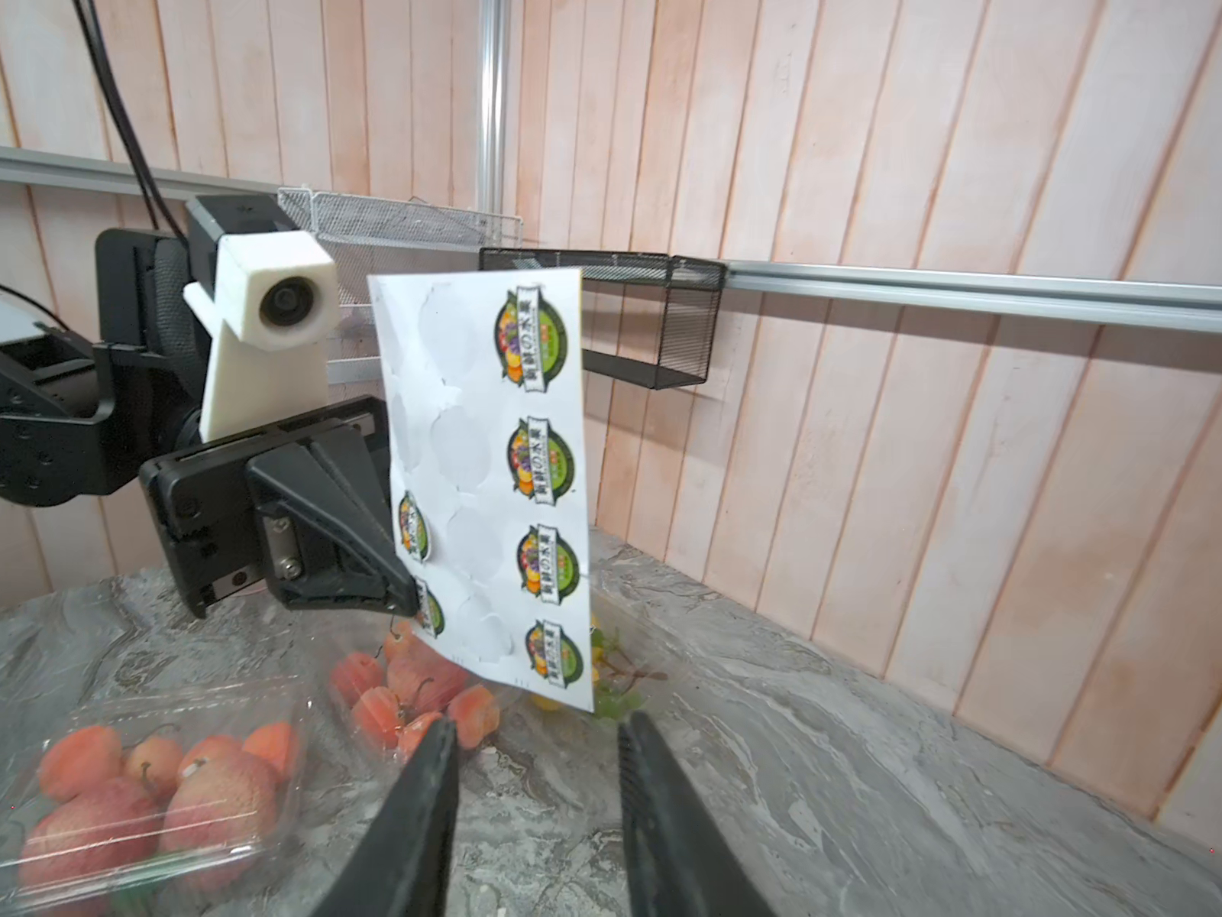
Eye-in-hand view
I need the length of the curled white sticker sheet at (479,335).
4.7 in.
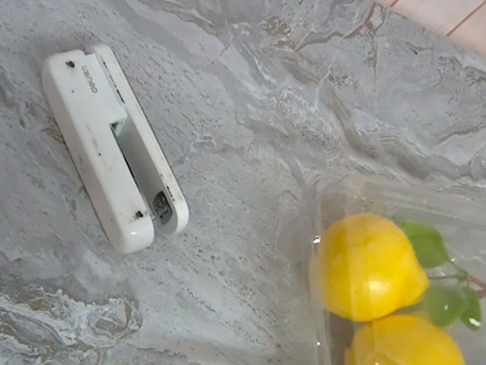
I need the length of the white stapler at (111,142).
3.9 in.
